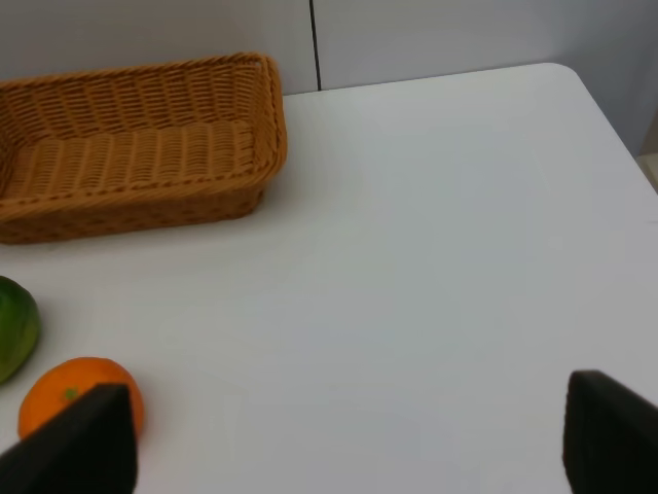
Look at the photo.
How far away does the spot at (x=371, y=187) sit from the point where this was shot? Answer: Maybe 57 cm.
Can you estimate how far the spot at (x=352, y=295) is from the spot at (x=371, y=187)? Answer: Close to 13 cm.
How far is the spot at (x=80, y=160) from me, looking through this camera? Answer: Around 62 cm.
